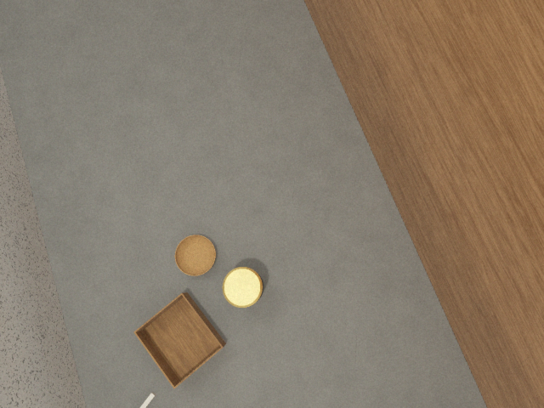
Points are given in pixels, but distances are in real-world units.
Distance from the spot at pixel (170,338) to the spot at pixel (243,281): 220 mm
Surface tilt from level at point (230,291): 1 degree
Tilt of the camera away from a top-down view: 12 degrees
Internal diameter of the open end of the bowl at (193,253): 82 mm
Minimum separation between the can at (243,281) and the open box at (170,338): 65 mm
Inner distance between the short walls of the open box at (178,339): 127 mm
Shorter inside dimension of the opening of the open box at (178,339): 111 mm
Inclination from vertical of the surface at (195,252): 90 degrees
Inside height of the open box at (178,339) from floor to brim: 48 mm
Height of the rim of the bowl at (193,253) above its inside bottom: 20 mm
